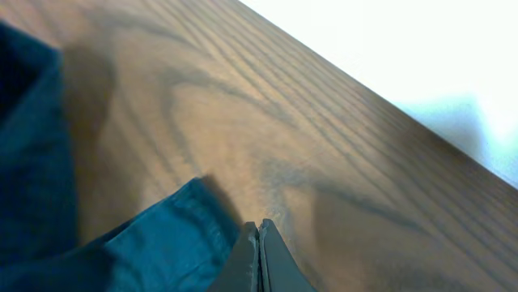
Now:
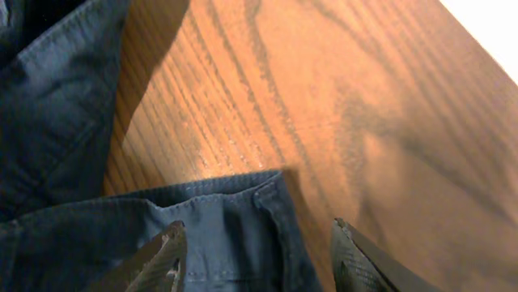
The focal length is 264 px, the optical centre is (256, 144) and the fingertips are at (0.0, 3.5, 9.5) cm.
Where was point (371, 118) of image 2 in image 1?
[286, 173]
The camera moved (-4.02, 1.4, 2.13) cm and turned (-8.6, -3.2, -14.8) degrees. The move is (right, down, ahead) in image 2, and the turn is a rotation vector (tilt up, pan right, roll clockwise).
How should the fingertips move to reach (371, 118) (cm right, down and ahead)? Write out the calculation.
Match in image 1: (286, 173)
Lens distortion: small
Without the rotation = (286, 173) rotated by (8.6, 3.2, 14.8) degrees = (297, 142)
Parallax in x = 297 − 371 = -74 px
Pixels from centre = 297 − 256 = 41 px
Depth = (focal length × move right − pixels from centre × move ahead) ÷ parallax = (264 × (-4.02) − 41 × 2.13) ÷ (-74) = (-1061.28 − 87.33) ÷ (-74) = -1148.61 ÷ (-74) = 15.5 cm
Right of the camera = (x − centre x) × depth ÷ focal length = (371 − 256) × 15.5 ÷ 264 = 6.8 cm
Down from the camera = (y − centre y) × depth ÷ focal length = (118 − 144) × 15.5 ÷ 264 = -1.5 cm
From the fingertips = (right, down, depth) − fingertips = (6.8, -1.5, 15.5) − (0.0, 3.5, 9.5) = (6.8, -5.0, 6.0) cm
Between the fingers? no
